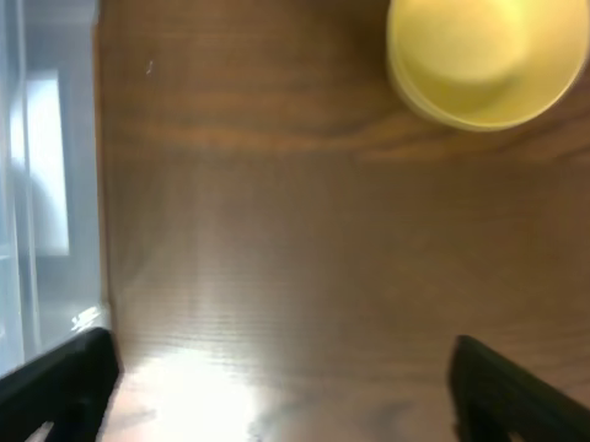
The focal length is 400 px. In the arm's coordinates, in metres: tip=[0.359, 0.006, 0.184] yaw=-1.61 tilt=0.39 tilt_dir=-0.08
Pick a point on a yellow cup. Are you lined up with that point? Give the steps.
Yellow cup: pixel (487, 55)
Going straight down, the gripper lands at: (274, 258)
Error right in the image ≈ 0.147 m
Error up in the image ≈ 0.144 m
Image right, in the arm's axes = (cos(yaw), sin(yaw)) = (cos(-1.61), sin(-1.61)) = (-0.039, -0.999)
Image up, in the arm's axes = (-sin(yaw), cos(yaw)) = (0.999, -0.039)
Move = error right * image right + error up * image up = 0.147 * (-0.039, -0.999) + 0.144 * (0.999, -0.039) = (0.138, -0.152) m
New position = tip + move = (0.359, 0.006) + (0.138, -0.152) = (0.497, -0.146) m
Distance to move = sqrt(0.138^2 + (-0.152)^2) = 0.205 m
Lined up (within 0.02 m)? 0.205 >= 0.02, so no
